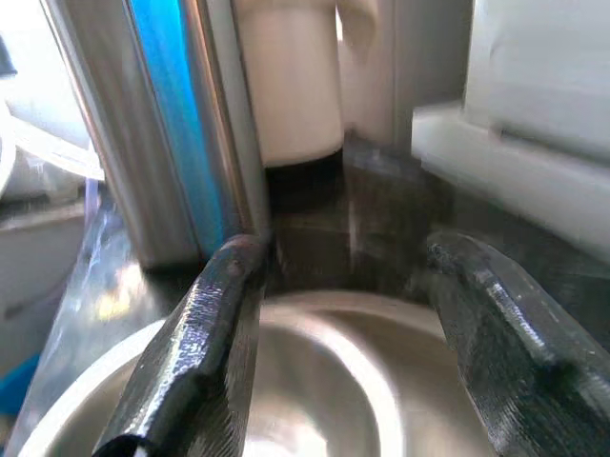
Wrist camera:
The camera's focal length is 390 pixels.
Q1. Depth estimate for the spot at pixel (448, 296), please.
A. 9 centimetres B. 15 centimetres C. 49 centimetres D. 27 centimetres
A1. A. 9 centimetres

Q2. From the camera's point of view, is the spot at pixel (326, 388) or the spot at pixel (35, 397) farther away?
A. the spot at pixel (326, 388) B. the spot at pixel (35, 397)
A2. B. the spot at pixel (35, 397)

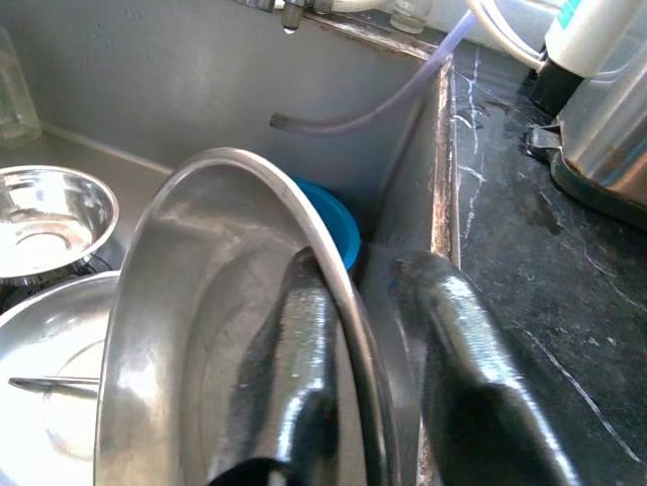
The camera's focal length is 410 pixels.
Q3. Depth estimate for the spot at pixel (504, 151), please.
A. 14 centimetres B. 35 centimetres C. 22 centimetres
A3. C. 22 centimetres

Q4. From the camera's point of view, is the spot at pixel (54, 95) or the spot at pixel (165, 394) farther away?
A. the spot at pixel (165, 394) B. the spot at pixel (54, 95)
A4. B. the spot at pixel (54, 95)

